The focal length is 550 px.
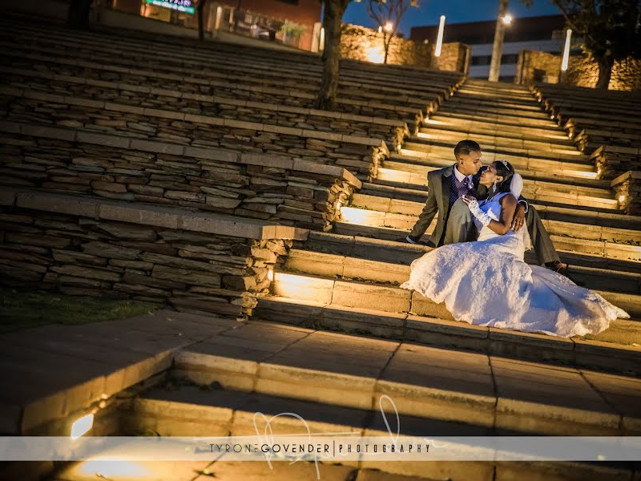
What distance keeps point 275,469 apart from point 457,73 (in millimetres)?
19975

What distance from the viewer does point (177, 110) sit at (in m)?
10.4

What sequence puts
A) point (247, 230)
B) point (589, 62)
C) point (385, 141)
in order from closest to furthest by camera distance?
point (247, 230) → point (385, 141) → point (589, 62)

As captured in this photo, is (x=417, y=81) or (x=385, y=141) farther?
(x=417, y=81)

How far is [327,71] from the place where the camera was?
11.1 metres

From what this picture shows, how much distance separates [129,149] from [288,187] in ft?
6.85

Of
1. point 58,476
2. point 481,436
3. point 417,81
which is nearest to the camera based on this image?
point 58,476

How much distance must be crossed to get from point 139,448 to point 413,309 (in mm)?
3036

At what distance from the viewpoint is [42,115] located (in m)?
9.02

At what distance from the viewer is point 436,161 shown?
9.54 meters

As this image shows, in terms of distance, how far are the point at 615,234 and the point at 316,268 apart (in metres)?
4.06

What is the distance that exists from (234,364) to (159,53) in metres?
13.8

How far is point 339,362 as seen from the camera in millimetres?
4094

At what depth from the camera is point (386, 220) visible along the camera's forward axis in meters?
7.21

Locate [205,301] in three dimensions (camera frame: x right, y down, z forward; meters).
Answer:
(-1.09, 0.58, 5.28)

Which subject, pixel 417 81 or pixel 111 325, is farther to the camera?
pixel 417 81

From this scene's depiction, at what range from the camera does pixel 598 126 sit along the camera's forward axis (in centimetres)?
1207

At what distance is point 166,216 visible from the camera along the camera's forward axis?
523 centimetres

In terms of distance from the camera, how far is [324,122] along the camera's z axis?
10.4 meters

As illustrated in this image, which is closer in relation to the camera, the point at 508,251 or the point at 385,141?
the point at 508,251

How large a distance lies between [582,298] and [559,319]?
0.29 meters

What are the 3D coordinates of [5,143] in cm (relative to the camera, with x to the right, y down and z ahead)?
(-393, -120, 692)

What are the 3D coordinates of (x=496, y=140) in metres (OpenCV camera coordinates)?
(3.53, -2.00, 11.11)
